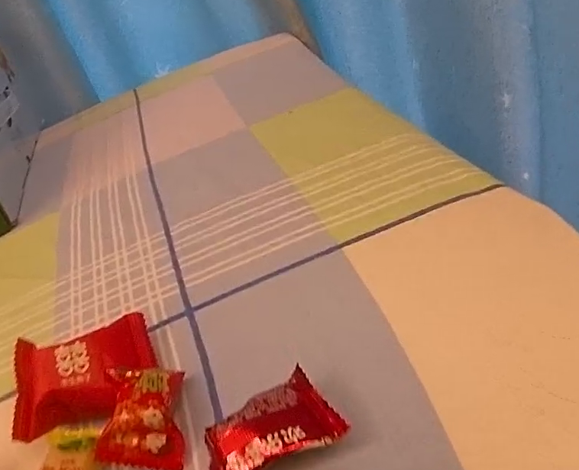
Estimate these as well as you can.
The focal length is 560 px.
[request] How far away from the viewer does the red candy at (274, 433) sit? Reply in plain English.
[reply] The red candy at (274, 433) lies at roughly 185 mm from the camera.
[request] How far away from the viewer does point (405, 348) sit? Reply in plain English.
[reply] Point (405, 348) lies at roughly 216 mm from the camera.
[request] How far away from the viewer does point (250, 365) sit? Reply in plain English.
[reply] Point (250, 365) lies at roughly 230 mm from the camera.
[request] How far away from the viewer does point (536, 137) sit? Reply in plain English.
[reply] Point (536, 137) lies at roughly 700 mm from the camera.
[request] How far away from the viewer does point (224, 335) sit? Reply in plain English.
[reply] Point (224, 335) lies at roughly 248 mm from the camera.
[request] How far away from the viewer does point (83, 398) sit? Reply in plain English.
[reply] Point (83, 398) lies at roughly 217 mm from the camera.
